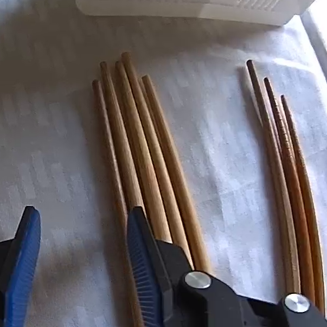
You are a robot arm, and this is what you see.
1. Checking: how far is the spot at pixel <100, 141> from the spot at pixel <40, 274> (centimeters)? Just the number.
6.5
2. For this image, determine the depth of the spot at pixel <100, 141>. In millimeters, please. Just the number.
148
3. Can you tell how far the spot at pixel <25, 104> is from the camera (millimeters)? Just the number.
142
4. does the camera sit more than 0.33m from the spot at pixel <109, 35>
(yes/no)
No
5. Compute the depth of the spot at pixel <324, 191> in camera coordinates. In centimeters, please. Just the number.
17.4
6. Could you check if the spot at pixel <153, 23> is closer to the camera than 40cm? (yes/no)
Yes
